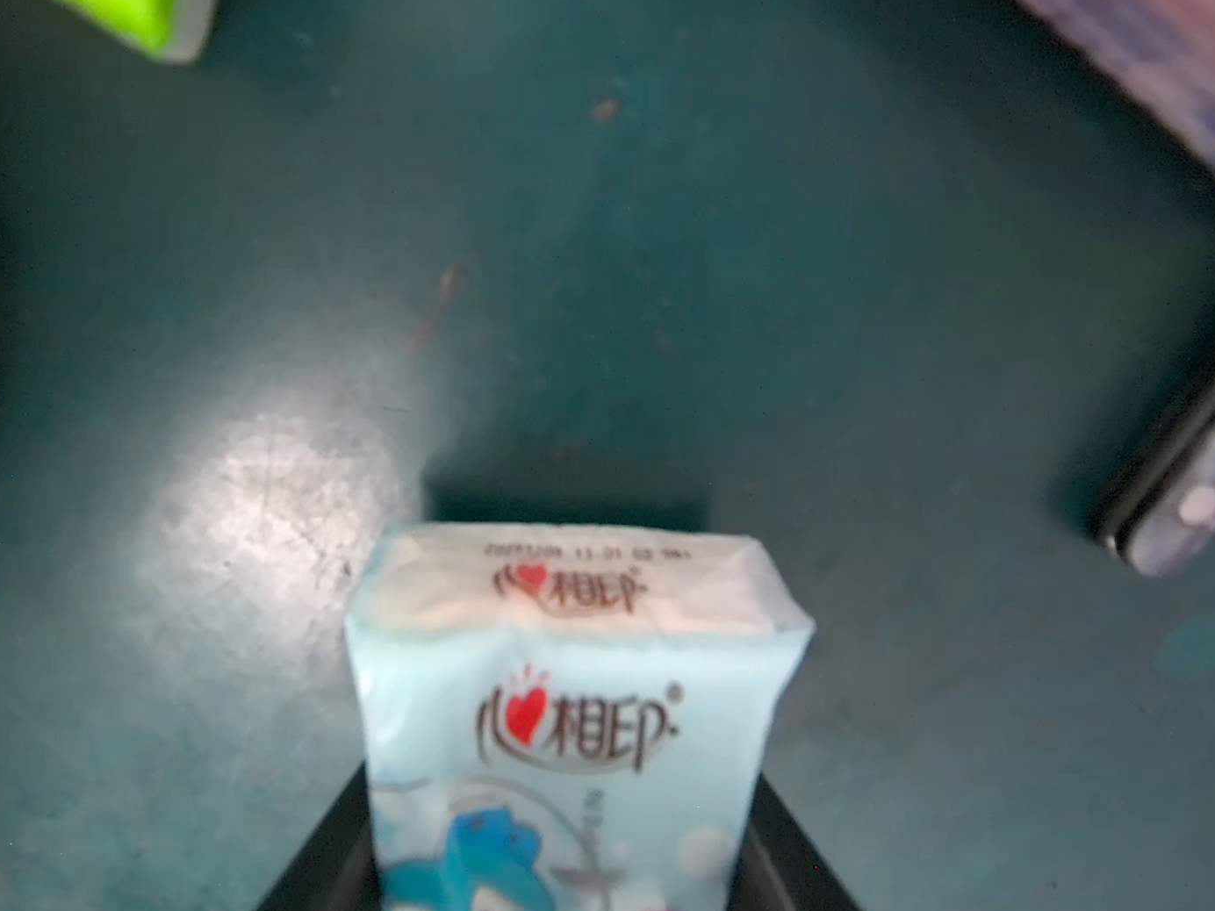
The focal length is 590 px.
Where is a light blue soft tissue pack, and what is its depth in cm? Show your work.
Location: (573, 663)
Endpoints: (365, 745), (764, 745)
Apparent size = 764 - 365 = 399 px
Real size ≈ 4.3 cm
Depth = focal length * real size / apparent size = 590 * 4.3 / 399 = 6.4 cm
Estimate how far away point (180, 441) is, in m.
0.090
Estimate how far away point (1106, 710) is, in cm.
10.8
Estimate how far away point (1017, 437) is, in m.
0.093
